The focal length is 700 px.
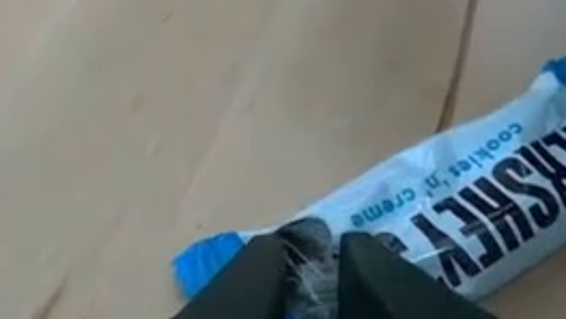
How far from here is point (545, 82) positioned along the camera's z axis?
11.4 cm

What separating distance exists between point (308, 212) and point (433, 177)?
2.0 cm

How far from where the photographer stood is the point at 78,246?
0.10m

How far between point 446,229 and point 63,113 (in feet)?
0.20

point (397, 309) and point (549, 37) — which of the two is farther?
point (549, 37)

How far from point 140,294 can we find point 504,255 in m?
0.05

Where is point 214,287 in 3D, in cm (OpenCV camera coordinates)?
(-0.8, 1.5, 8.4)

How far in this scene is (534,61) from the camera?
0.396ft

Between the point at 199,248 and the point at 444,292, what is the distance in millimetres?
33

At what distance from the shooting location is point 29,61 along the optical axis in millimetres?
113

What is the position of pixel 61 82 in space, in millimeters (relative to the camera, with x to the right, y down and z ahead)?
(-36, -12, 111)

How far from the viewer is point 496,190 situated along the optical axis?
10.4cm

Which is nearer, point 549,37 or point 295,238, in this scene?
point 295,238

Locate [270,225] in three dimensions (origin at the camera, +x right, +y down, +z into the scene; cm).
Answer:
(-0.2, 0.9, 10.0)

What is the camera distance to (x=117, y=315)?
0.297ft

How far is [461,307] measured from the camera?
0.08 m

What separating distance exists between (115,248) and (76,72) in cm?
3.3

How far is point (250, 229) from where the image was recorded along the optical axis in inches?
3.91

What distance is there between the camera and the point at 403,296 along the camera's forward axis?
3.26 inches
